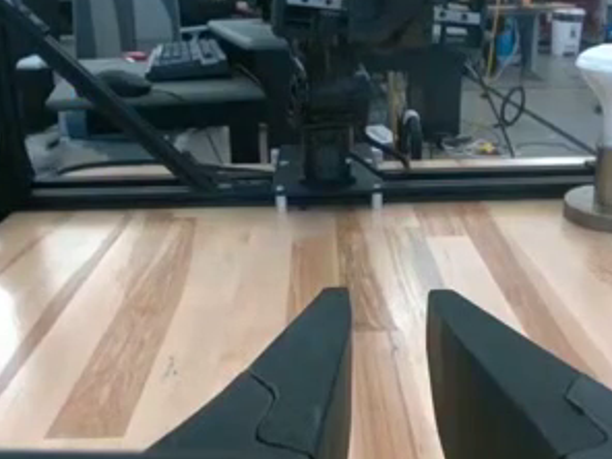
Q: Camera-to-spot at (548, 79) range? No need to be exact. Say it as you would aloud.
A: four hundred nine centimetres
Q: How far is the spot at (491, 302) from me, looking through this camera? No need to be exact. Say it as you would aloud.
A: fifty-two centimetres
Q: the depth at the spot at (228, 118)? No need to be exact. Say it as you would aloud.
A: one hundred twelve centimetres
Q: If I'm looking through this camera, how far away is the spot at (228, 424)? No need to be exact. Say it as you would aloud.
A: six centimetres
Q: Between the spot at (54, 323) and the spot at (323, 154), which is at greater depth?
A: the spot at (323, 154)
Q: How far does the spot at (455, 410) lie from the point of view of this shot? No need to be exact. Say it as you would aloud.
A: nine centimetres
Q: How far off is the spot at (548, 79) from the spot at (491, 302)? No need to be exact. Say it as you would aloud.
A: three hundred ninety-five centimetres
